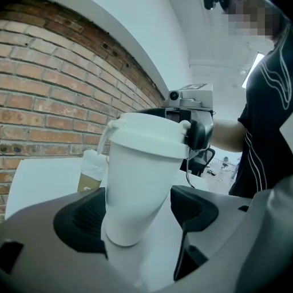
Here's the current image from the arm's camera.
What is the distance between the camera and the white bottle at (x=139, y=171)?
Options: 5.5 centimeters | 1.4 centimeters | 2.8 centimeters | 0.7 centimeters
5.5 centimeters

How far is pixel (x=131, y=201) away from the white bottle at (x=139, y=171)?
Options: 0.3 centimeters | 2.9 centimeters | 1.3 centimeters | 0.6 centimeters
2.9 centimeters

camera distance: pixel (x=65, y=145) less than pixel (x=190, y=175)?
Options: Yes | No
Yes

